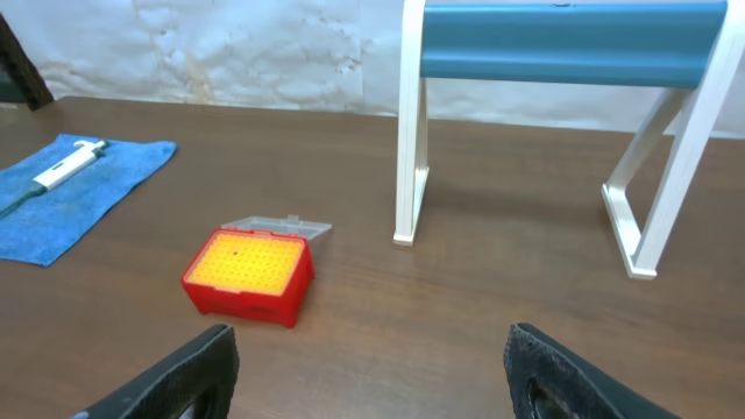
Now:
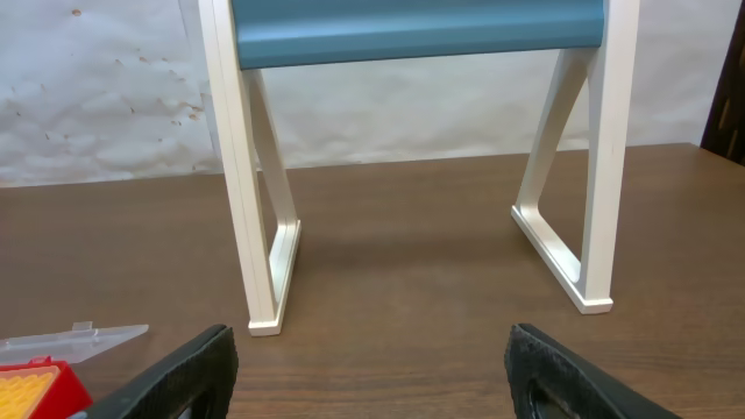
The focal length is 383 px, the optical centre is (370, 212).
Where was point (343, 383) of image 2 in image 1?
[451, 284]
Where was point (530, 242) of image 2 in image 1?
[608, 217]
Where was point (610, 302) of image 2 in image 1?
[654, 274]
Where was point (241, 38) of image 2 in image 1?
[425, 57]
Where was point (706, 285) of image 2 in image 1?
out of view
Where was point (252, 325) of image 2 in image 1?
[396, 237]
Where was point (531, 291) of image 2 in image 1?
[595, 254]
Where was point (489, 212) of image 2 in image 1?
[582, 185]
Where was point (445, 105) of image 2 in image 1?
hidden
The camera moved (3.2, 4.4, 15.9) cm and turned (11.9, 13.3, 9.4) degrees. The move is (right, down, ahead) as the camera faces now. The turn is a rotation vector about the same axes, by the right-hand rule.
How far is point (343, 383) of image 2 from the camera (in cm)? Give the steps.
Same point in image 1: (451, 284)
Lens distortion: small
Without the rotation = (451, 284) rotated by (-11.9, -13.3, -9.4) degrees = (381, 360)
Parallax in x = 381 - 343 = 38 px
Pixels from centre = 381 - 370 = 11 px
Depth = (focal length * move right - pixels from centre * move ahead) / parallax = (383 * 3.2 - 11 * 15.9) / 38 = (1225.6 - 174.9) / 38 = 1050.7 / 38 = 27.7 cm
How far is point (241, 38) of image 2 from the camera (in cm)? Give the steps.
Same point in image 1: (425, 57)
Lens distortion: small
Without the rotation = (425, 57) rotated by (-11.9, -13.3, -9.4) degrees = (317, 144)
Parallax in y = 144 - 38 = 106 px
Pixels from centre = 144 - 212 = -68 px
Depth = (focal length * move down - pixels from centre * move ahead) / parallax = (383 * 4.4 - (-68) * 15.9) / 106 = (1685.2 - (-1081.2)) / 106 = 2766.4 / 106 = 26.1 cm
